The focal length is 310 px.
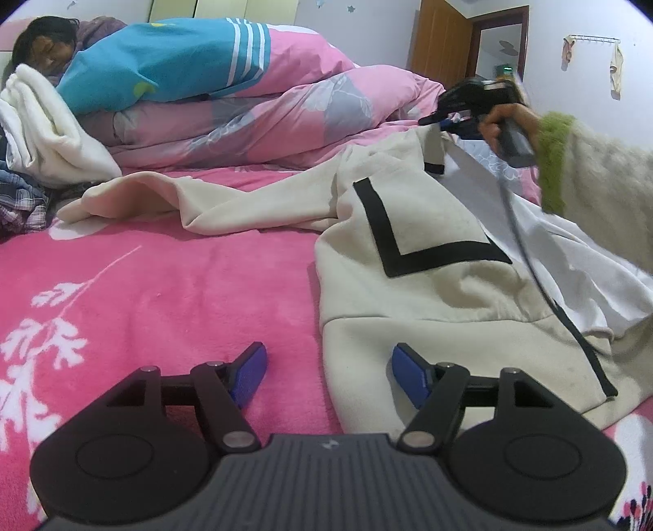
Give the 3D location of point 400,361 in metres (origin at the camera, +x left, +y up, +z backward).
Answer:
(-0.032, -0.036, -0.129)

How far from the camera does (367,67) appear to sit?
26.12 inches

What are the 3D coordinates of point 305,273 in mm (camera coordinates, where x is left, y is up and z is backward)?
(17, 4, -236)

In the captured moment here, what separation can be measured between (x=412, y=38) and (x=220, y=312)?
2.80 m

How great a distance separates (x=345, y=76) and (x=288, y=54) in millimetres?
178

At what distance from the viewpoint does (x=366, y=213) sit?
0.23 m

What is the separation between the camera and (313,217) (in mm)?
309

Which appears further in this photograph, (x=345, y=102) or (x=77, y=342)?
(x=345, y=102)

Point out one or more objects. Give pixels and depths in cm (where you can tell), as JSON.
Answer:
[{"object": "pink blanket", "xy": [163, 294], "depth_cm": 18.0}, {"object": "pink quilt", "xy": [285, 114], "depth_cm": 52.6}, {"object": "green-cuffed sleeve", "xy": [555, 163], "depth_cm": 25.4}, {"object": "cream garment", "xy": [429, 286], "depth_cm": 20.3}, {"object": "folded white cloth", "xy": [45, 134]}]

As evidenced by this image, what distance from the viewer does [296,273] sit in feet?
0.78

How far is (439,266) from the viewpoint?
20.3 cm

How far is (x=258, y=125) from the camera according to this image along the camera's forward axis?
51.2 cm

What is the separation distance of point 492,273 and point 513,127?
0.24m

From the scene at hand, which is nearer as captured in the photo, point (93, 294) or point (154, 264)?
point (93, 294)

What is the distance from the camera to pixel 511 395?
7.2 cm

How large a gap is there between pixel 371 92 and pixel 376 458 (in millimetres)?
749

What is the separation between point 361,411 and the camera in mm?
118

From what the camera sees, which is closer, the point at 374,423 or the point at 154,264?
the point at 374,423
